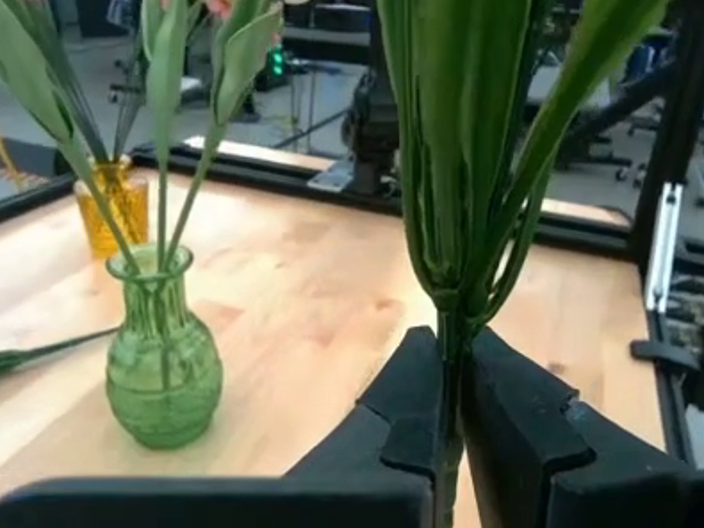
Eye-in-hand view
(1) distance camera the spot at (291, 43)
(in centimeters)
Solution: 148.3
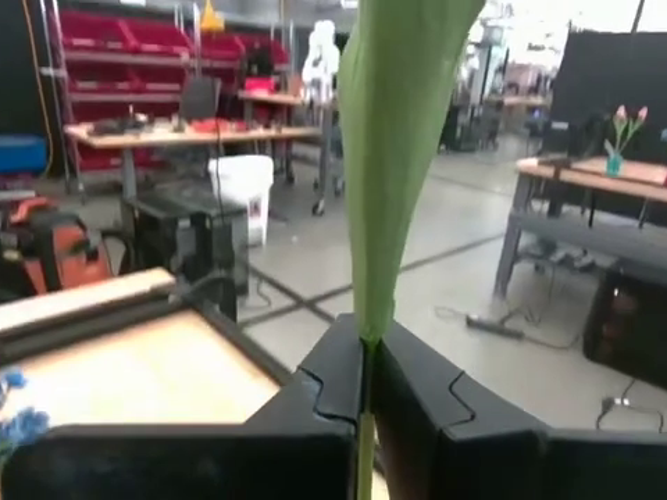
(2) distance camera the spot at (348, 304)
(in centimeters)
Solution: 254.2
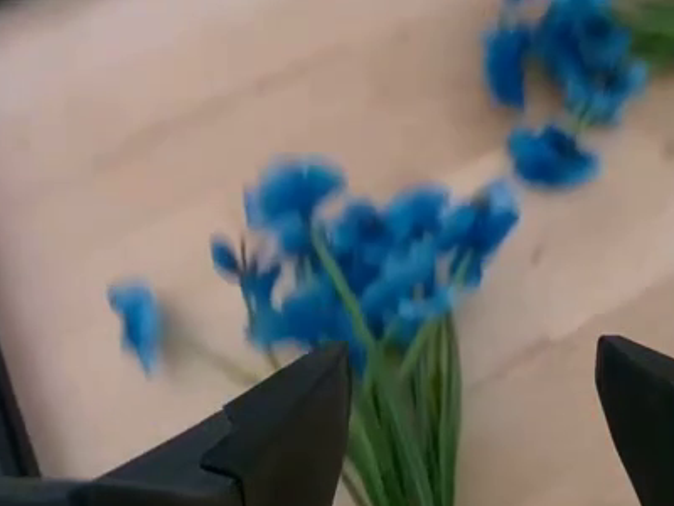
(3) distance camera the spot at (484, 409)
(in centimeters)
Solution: 22.7
